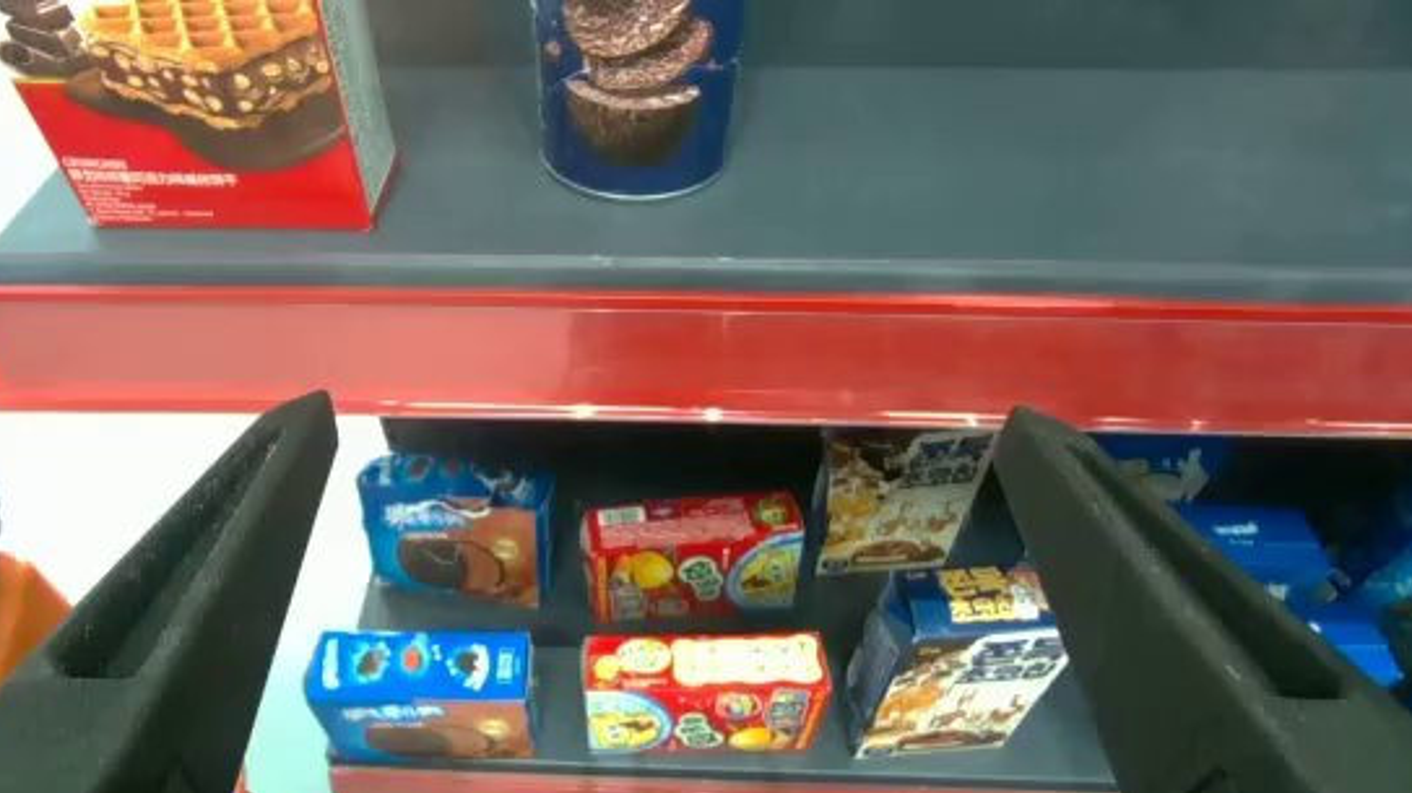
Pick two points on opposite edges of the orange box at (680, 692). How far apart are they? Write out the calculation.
Real span ≈ 15.6 cm
Edge pixels: (586, 694), (830, 691)
Span in the image = √((830 − 586)² + (694 − 691)²) = 244 px
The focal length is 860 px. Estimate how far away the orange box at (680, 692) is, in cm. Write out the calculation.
Depth = focal length × real span / span in the image = 860 × 15.6 / 244 = 55.0 cm
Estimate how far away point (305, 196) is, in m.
0.275
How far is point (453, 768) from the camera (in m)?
0.586
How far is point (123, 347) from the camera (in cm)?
27.8
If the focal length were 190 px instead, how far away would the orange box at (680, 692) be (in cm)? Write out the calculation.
Depth = focal length × real span / span in the image = 190 × 15.6 / 244 = 12.1 cm
